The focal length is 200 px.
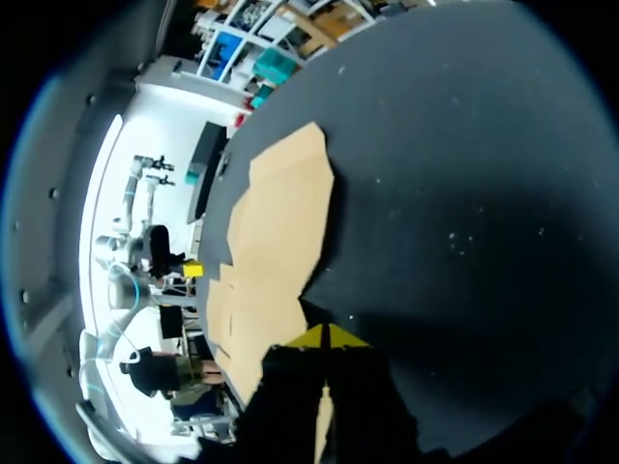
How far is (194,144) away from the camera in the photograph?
7.941 feet

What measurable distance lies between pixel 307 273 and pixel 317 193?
0.070 metres

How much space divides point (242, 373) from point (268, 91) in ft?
9.623

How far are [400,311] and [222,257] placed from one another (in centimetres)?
38.2

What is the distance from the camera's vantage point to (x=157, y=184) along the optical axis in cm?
147.9

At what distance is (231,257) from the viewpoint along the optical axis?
1.124 feet

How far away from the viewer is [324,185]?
6.42 inches

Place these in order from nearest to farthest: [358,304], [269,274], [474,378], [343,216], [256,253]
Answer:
[474,378] < [358,304] < [343,216] < [269,274] < [256,253]

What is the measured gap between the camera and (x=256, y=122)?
1.334ft

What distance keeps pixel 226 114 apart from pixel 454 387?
390.3cm

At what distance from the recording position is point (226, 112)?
8.428ft

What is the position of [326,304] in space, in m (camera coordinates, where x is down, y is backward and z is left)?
(0.044, -0.153, -0.002)

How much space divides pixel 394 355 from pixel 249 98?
377.0 cm

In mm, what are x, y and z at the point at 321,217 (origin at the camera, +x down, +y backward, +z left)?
(-25, -163, 2)

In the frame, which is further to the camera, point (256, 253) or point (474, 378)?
point (256, 253)

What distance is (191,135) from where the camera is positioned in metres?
2.344

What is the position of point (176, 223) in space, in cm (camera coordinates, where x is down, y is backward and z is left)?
(-36.9, -244.5, 220.9)

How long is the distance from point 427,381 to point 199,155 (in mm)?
1492

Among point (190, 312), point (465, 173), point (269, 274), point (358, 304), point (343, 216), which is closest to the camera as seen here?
point (465, 173)

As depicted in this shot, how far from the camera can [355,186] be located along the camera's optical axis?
0.486 ft

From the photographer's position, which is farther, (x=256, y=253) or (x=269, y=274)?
(x=256, y=253)

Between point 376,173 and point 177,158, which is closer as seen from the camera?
point 376,173

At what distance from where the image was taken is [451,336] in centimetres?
8.3
